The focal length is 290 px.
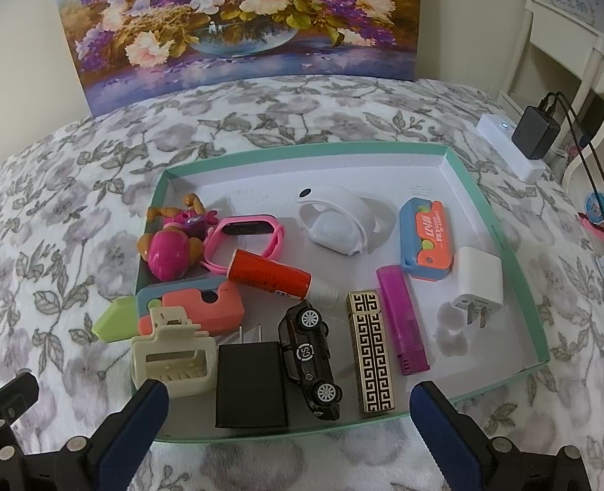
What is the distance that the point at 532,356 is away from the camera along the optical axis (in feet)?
0.554

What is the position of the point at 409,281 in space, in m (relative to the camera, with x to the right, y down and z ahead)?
(0.084, 0.026, 0.216)

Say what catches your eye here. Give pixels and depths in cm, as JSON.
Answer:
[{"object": "green block", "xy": [116, 317], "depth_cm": 15.6}]

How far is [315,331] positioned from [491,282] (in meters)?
0.141

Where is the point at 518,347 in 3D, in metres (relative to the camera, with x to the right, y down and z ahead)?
(0.182, 0.074, 0.182)

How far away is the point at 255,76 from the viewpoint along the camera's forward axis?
1.414ft

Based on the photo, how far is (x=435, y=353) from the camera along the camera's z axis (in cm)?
18.4

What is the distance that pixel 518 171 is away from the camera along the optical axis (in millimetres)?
307

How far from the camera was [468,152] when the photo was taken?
0.323 m

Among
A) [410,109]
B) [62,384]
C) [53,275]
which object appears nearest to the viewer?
[62,384]

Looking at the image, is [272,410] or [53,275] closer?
[272,410]

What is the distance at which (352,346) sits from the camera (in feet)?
0.616

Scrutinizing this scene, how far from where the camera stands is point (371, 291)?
19.3 cm

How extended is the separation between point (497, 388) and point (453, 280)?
0.093 metres

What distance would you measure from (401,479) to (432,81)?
0.591 m

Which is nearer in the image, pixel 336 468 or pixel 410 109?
pixel 336 468

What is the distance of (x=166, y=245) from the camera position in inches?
7.47

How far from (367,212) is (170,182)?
0.615 ft
